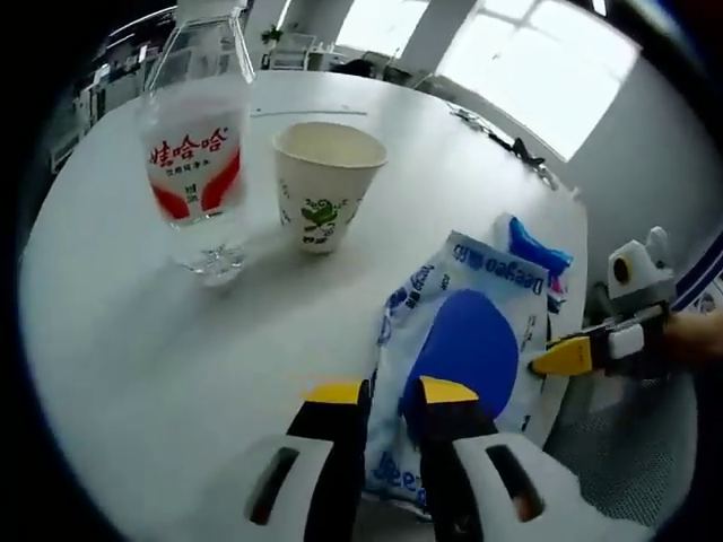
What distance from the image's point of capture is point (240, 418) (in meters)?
0.094

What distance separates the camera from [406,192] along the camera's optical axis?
270 millimetres

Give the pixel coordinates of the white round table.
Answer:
(147,350)

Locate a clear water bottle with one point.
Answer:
(198, 169)

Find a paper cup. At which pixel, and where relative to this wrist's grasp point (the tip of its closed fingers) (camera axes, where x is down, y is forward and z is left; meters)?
(325, 186), offset (-0.101, -0.002, 0.030)

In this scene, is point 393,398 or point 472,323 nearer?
point 393,398

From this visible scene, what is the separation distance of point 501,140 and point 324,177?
110.9 centimetres

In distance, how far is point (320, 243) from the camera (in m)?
0.165

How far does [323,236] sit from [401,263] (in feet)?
0.233

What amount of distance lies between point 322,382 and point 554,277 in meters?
0.325

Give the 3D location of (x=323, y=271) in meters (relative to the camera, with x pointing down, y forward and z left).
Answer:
(-0.005, 0.168, 0.044)

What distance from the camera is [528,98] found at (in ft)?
4.803

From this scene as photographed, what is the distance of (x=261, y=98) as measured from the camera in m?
0.337

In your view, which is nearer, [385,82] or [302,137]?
[302,137]

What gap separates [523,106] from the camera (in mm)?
1543

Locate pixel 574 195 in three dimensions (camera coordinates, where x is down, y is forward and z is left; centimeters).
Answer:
(-53.3, 111.5, -122.0)

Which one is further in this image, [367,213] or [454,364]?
[367,213]

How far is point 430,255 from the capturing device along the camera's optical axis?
0.219 metres

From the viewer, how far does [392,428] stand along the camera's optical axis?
4.20 inches

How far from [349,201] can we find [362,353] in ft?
0.309
